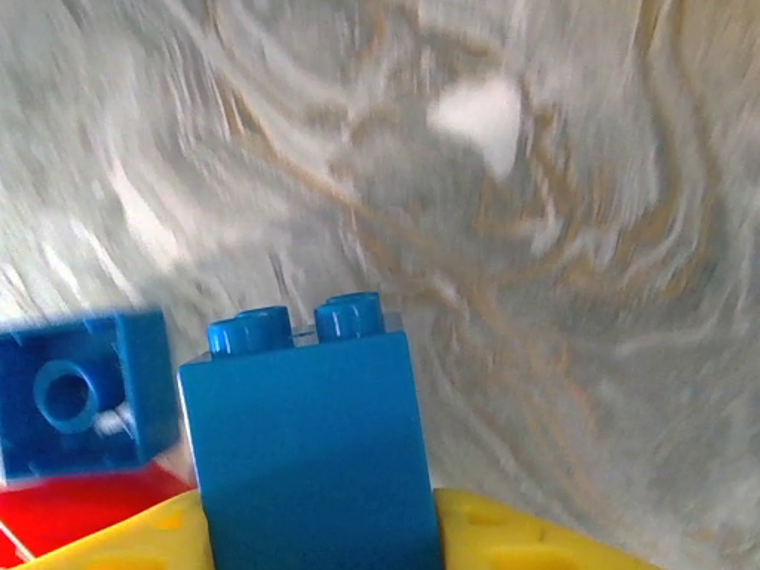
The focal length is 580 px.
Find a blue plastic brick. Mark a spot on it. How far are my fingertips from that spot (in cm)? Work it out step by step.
Where the fingertips would meet: at (329, 523), depth ≈ 9.3 cm
Blue plastic brick: at (306, 432), depth ≈ 7.9 cm
Forward = object depth - fingertip depth = 7.9 - 9.3 = -1.4 cm
Right of the fingertips ≈ -0.3 cm
Down from the fingertips ≈ -1.8 cm
Straight-line distance = sqrt(forward^2 + right^2 + down^2) = sqrt((-1.4)^2 + (-0.3)^2 + (-1.8)^2) = 2.3 cm
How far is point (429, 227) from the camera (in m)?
0.126
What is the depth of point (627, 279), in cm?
12.0
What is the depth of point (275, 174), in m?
0.131
